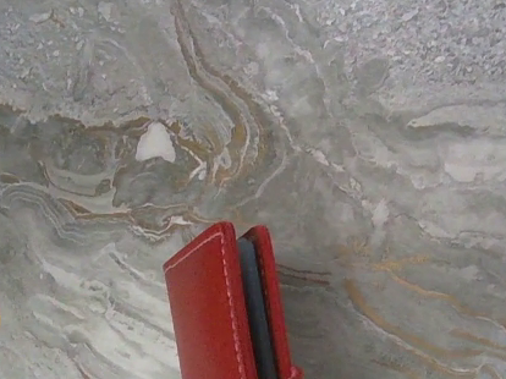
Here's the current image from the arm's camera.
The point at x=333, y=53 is 0.00 m above the floor.
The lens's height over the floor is 0.17 m.
